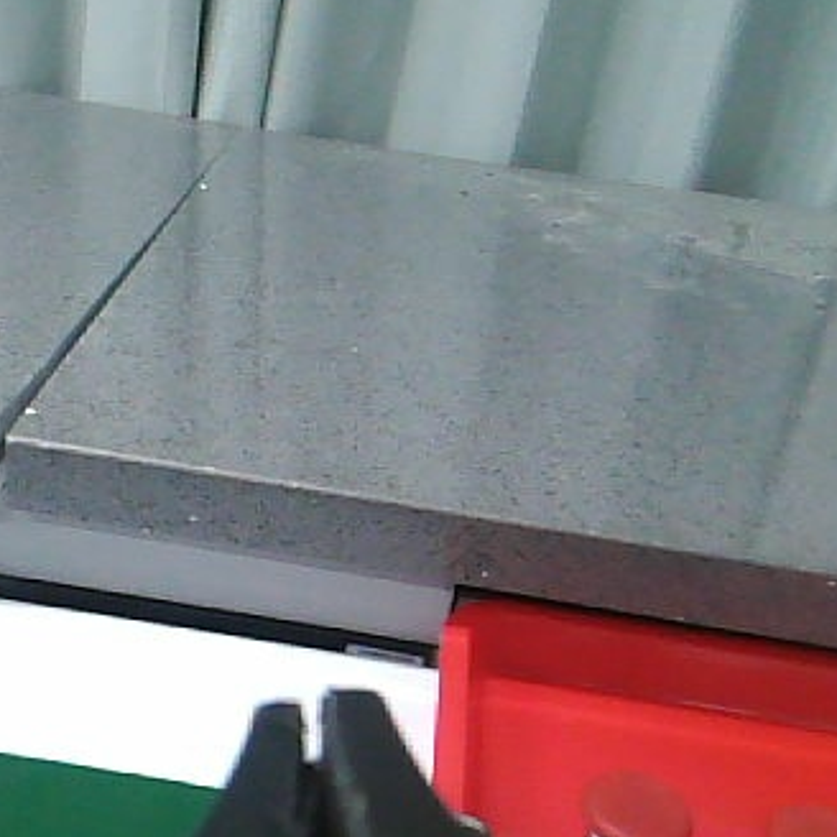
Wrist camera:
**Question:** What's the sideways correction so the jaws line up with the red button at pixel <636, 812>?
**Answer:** right: 10.7 cm

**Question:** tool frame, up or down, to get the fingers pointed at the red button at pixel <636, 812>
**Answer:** down

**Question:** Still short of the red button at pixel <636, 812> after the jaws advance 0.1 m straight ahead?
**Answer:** yes

